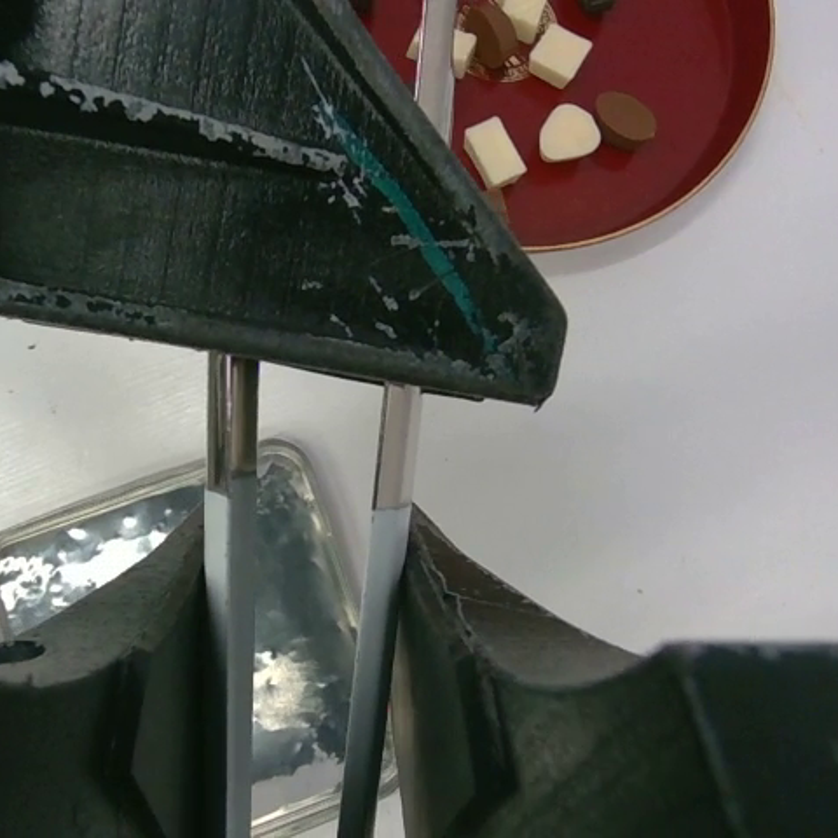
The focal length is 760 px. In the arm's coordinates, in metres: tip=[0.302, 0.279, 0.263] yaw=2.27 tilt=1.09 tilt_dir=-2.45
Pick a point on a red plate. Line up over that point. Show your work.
Red plate: pixel (683, 51)
Where the gripper would land: (297, 551)
Offset right in the picture ~ 0.227 m
Offset up in the picture ~ 0.292 m
Picture right, in the arm's axes = (cos(yaw), sin(yaw)) = (cos(2.27), sin(2.27)) = (-0.644, 0.765)
Picture up, in the arm's axes = (-sin(yaw), cos(yaw)) = (-0.765, -0.644)
Move = offset right * picture right + offset up * picture up = 0.227 * (-0.644, 0.765) + 0.292 * (-0.765, -0.644) = (-0.370, -0.014) m
Goal = tip + move = (0.302, 0.279) + (-0.370, -0.014) = (-0.068, 0.265) m
Distance to move = sqrt((-0.370)**2 + (-0.014)**2) = 0.370 m
Lined up to begin with (within 0.02 m)? 0.370 >= 0.02, so no
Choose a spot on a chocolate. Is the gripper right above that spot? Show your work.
Chocolate: pixel (627, 121)
Where the gripper would land: (297, 551)
Offset right in the picture ~ 0.184 m
Offset up in the picture ~ 0.237 m
Picture right, in the arm's axes = (cos(yaw), sin(yaw)) = (cos(2.27), sin(2.27)) = (-0.644, 0.765)
Picture up, in the arm's axes = (-sin(yaw), cos(yaw)) = (-0.765, -0.644)
Move = offset right * picture right + offset up * picture up = 0.184 * (-0.644, 0.765) + 0.237 * (-0.765, -0.644) = (-0.300, -0.012) m
Goal = tip + move = (0.302, 0.279) + (-0.300, -0.012) = (0.002, 0.267) m
Distance to move = sqrt((-0.300)**2 + (-0.012)**2) = 0.300 m
Lined up (within 0.02 m)? 0.300 >= 0.02, so no
